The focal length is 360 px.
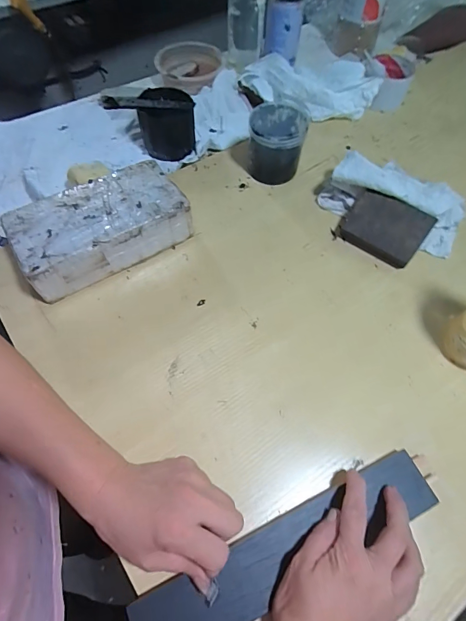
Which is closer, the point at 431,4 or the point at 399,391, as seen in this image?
the point at 399,391

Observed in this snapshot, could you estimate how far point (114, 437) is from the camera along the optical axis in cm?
35.9

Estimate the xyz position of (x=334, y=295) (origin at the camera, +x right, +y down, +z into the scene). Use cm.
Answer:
(13.1, -1.9, 46.6)

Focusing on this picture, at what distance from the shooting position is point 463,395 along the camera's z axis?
0.399 meters

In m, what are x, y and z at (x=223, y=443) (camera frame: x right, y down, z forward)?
(-0.009, 0.138, 0.366)

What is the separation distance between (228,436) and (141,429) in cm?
9.0

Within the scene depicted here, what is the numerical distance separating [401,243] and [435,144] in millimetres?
272

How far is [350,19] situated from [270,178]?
0.457 m

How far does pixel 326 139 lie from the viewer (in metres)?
0.615

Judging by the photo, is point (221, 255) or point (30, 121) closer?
point (221, 255)

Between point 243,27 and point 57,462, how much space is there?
818mm

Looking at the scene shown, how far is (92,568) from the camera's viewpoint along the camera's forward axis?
0.989 meters

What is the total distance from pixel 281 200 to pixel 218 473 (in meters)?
0.388

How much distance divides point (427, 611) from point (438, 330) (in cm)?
28.4

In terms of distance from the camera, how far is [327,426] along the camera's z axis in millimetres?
378

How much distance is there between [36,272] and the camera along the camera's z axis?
1.290 ft

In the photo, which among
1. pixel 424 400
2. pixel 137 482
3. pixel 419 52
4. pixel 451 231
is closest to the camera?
pixel 137 482

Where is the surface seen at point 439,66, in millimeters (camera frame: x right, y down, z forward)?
(418, -492, 747)

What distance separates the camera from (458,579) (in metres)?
0.310

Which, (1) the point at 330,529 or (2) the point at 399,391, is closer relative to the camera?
(1) the point at 330,529

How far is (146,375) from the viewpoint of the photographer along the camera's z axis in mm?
399

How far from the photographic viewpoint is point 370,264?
1.606 ft

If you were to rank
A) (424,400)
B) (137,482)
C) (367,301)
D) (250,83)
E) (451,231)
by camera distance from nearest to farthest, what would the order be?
1. (137,482)
2. (424,400)
3. (367,301)
4. (451,231)
5. (250,83)
